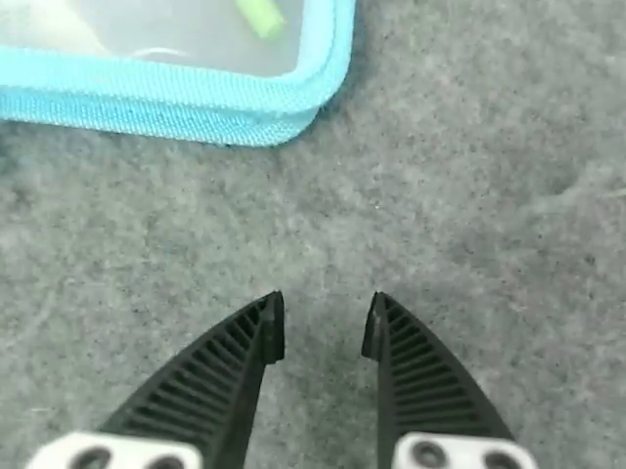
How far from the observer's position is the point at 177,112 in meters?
0.12

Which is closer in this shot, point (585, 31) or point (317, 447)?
point (317, 447)

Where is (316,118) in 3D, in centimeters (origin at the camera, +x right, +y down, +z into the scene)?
(-0.2, -3.8, 14.4)

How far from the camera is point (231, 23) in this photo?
14.6cm

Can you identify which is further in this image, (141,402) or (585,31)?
(585,31)

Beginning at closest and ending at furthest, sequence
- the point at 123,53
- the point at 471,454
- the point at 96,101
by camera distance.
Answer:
the point at 471,454 → the point at 96,101 → the point at 123,53

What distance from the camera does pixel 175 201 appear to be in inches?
5.43

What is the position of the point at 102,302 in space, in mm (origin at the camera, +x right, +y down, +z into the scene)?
(-66, 20, 133)

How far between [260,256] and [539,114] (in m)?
0.10

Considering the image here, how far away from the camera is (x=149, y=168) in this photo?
0.455ft

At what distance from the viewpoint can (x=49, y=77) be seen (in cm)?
11.1

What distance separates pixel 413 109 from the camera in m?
0.15

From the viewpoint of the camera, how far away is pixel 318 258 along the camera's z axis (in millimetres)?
138

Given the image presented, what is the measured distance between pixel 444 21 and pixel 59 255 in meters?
0.15

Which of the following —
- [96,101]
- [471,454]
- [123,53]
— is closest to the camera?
[471,454]

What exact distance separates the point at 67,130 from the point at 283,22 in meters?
0.08

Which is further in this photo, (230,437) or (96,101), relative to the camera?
(96,101)

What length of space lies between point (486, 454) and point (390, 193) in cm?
8.5

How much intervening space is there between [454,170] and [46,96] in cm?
12.1

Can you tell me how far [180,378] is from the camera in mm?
93

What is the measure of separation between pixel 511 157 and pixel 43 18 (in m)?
0.16

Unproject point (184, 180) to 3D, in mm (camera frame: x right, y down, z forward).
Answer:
(-43, -17, 139)

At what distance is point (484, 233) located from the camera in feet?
0.47
